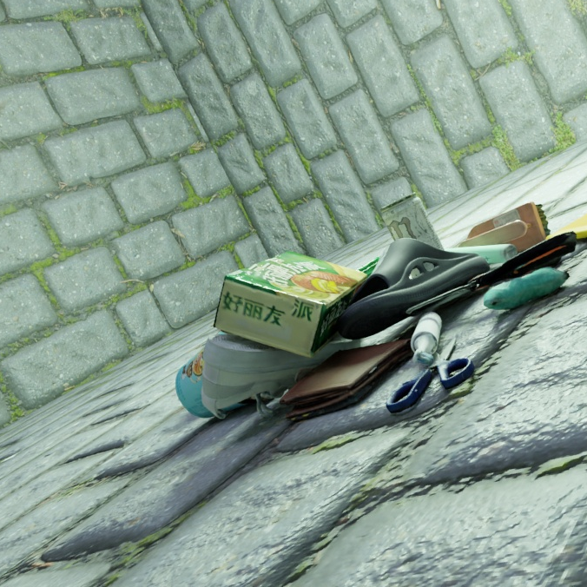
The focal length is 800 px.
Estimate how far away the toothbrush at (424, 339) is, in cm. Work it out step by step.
Opposite edges: (431, 311), (421, 363)
Actual size parallel to the image plane ≈ 5.2 cm
Size in the image = √((431 − 421)² + (363 − 311)²) = 53 px
Depth = focal length × actual size / size in the image = 800 × 5.2 / 53 = 78.5 cm
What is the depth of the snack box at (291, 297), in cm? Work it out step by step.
Opposite edges: (223, 282), (341, 315)
Actual size parallel to the image plane ≈ 14.4 cm
Size in the image = √((341 − 223)² + (315 − 282)²) = 123 px
Depth = focal length × actual size / size in the image = 800 × 14.4 / 123 = 93.7 cm
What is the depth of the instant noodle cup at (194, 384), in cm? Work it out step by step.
Opposite edges: (184, 364), (230, 412)
Actual size parallel to the image plane ≈ 8.5 cm
Size in the image = √((230 − 184)² + (412 − 364)²) = 66 px
Depth = focal length × actual size / size in the image = 800 × 8.5 / 66 = 103.0 cm
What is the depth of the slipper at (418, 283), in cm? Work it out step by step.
Opposite edges: (338, 334), (477, 255)
Actual size parallel to the image plane ≈ 19.4 cm
Size in the image = √((477 − 338)² + (334 − 255)²) = 160 px
Depth = focal length × actual size / size in the image = 800 × 19.4 / 160 = 97.0 cm
